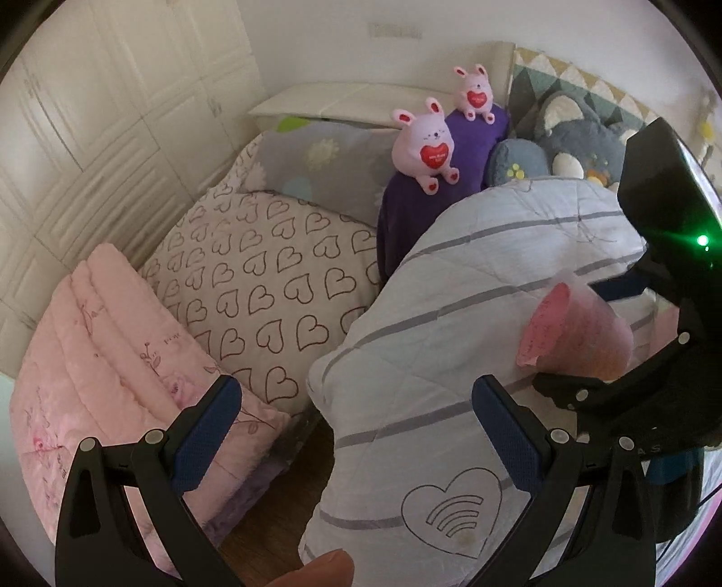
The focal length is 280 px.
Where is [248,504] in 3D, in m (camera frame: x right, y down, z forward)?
(-0.266, 0.520, 0.519)

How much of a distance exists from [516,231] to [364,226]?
24.41 inches

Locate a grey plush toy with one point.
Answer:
(573,140)

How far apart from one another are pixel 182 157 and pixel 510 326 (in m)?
1.69

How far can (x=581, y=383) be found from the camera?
0.10 metres

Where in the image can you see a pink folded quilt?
(104,375)

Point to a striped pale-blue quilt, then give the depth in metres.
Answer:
(451,325), 0.186 metres

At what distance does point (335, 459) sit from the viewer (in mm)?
167

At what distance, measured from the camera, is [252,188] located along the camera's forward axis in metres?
0.99

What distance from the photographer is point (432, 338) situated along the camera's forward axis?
18.4cm

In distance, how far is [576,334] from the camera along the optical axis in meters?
0.12

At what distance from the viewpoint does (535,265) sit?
0.20 metres

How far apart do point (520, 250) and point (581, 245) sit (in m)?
0.08

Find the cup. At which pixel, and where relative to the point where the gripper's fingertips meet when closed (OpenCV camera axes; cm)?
(573, 334), offset (12.9, -1.3, -0.5)

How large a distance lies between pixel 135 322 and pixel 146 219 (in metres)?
1.01

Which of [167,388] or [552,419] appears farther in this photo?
[167,388]

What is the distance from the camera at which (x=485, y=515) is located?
11.9cm

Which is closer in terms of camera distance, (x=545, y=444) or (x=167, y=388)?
(x=545, y=444)

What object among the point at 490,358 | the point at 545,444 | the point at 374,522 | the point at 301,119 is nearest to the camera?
the point at 545,444

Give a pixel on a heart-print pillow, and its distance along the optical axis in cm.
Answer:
(270, 289), 75.7 cm

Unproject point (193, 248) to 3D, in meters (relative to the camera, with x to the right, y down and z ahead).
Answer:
(-0.601, -0.183, 0.907)

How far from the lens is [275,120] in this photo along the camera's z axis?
42.89 inches
